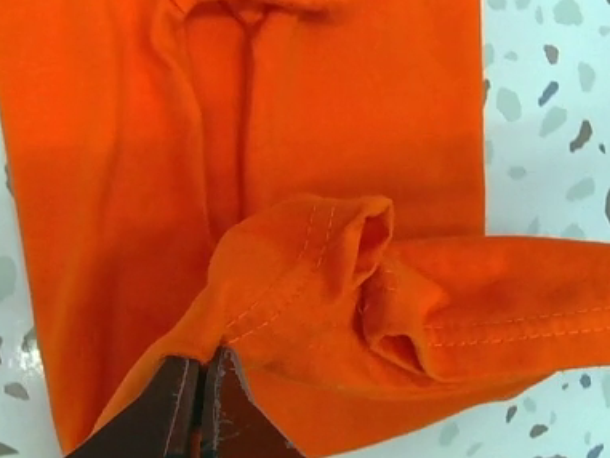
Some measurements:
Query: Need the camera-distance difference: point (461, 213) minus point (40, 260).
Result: 3.3 inches more distance.
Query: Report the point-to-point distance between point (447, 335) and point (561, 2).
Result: About 8.7 inches apart.
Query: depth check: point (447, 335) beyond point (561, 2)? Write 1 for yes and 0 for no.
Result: 0
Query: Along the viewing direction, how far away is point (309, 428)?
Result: 10.4 inches or so.
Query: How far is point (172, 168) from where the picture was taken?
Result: About 9.4 inches.
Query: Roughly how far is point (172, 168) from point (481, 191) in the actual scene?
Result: Looks like 6.2 inches.
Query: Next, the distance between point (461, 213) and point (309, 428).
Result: Roughly 5.0 inches.
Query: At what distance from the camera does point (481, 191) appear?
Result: 12.5 inches.
